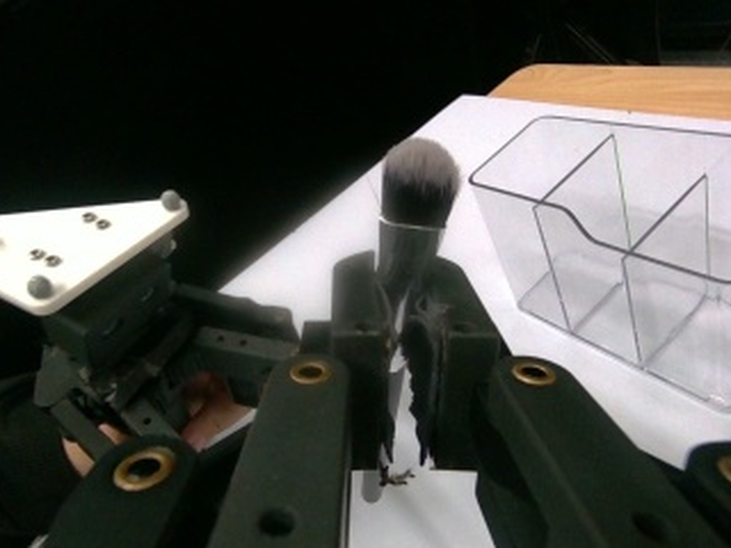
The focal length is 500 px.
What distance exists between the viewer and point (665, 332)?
0.220 meters

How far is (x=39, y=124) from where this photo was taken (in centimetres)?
70.6

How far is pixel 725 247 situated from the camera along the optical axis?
23.4cm

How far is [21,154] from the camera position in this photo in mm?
701

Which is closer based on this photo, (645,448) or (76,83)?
(645,448)

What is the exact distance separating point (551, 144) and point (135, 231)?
8.50 inches

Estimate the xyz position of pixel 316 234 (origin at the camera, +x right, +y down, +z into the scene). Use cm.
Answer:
(-4.8, -3.9, 48.4)

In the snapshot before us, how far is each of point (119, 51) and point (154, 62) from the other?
0.055 m

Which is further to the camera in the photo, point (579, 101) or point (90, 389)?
point (579, 101)

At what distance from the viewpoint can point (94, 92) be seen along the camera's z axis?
0.744 meters

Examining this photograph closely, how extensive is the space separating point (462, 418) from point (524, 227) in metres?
0.187

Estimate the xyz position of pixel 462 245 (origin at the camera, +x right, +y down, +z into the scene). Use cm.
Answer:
(7.4, -2.2, 38.2)

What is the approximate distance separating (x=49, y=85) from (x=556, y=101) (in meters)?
0.692

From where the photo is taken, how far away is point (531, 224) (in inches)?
9.56

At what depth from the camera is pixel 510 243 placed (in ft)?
0.886

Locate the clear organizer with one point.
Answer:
(663,229)

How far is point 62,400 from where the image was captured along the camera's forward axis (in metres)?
0.183

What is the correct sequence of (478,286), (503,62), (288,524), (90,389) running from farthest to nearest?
(503,62) > (478,286) > (90,389) > (288,524)
